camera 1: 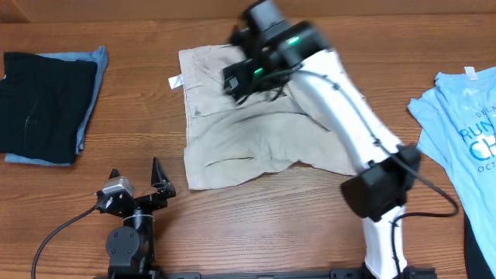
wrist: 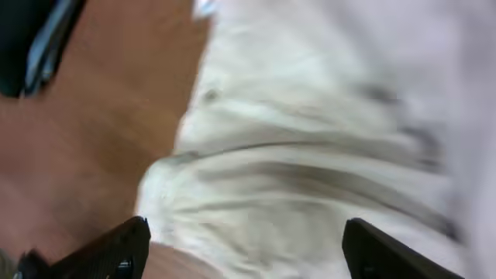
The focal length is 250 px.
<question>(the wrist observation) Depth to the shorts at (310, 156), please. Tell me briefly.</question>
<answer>Maybe 289 mm.</answer>
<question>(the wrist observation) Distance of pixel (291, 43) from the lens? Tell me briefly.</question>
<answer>291 mm or so.</answer>
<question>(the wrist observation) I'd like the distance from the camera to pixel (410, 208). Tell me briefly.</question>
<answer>About 256 mm from the camera.</answer>
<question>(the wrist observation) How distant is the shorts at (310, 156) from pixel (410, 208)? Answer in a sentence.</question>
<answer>That's roughly 113 mm.</answer>
